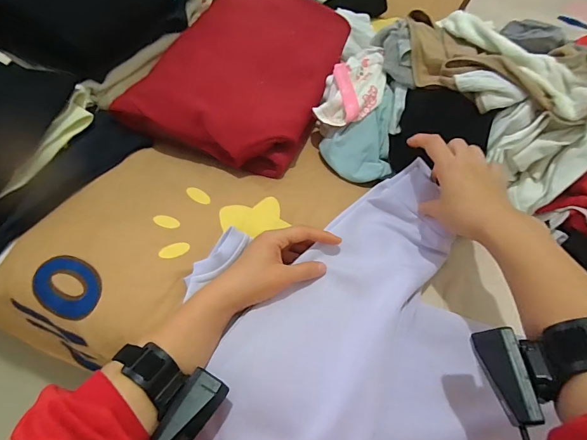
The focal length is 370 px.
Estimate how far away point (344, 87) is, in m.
0.514
